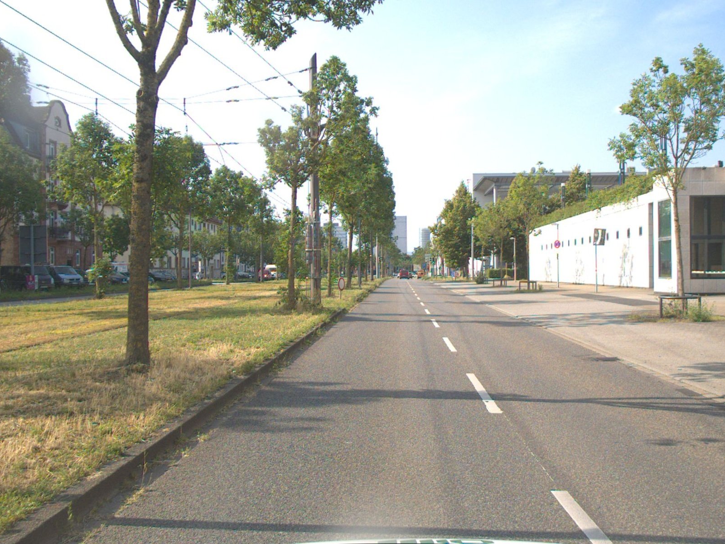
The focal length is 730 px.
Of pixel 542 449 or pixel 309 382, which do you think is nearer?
pixel 542 449

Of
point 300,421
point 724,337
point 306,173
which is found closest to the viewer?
point 300,421

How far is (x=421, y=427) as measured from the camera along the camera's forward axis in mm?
7013

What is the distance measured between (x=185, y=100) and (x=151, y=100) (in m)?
17.5

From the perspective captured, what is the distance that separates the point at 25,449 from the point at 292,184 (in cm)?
1734

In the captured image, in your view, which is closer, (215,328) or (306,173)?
(215,328)

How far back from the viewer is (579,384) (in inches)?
382

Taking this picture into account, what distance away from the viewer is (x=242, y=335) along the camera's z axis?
1414 centimetres

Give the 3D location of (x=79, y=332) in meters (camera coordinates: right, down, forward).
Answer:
(-6.00, 1.22, 15.88)

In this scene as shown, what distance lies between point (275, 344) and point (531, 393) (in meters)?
4.89

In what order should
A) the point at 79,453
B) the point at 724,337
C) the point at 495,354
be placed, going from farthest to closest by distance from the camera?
the point at 724,337 → the point at 495,354 → the point at 79,453

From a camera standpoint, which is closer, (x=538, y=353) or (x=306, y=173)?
(x=538, y=353)

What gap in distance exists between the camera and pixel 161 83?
30.5ft

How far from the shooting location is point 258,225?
72671 mm

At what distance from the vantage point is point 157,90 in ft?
30.1

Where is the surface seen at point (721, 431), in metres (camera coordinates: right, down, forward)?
(3.48, 1.47, 6.94)

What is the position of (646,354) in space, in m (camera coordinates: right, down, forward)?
(5.08, 1.41, 12.86)

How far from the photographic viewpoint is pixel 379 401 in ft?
27.4

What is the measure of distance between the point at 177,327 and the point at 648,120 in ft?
48.4

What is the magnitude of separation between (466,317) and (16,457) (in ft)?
60.9

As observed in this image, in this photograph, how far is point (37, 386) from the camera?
26.7ft

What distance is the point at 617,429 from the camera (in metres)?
7.00

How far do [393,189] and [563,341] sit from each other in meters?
33.6
